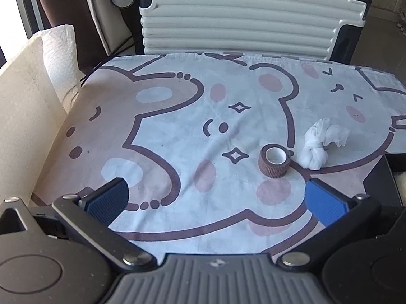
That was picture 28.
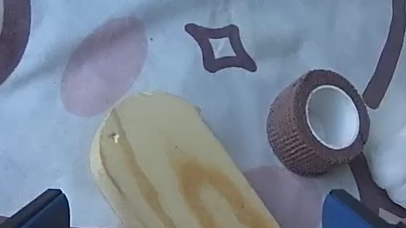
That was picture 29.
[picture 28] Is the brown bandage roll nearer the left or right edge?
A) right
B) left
A) right
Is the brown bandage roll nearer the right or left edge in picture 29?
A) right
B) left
A) right
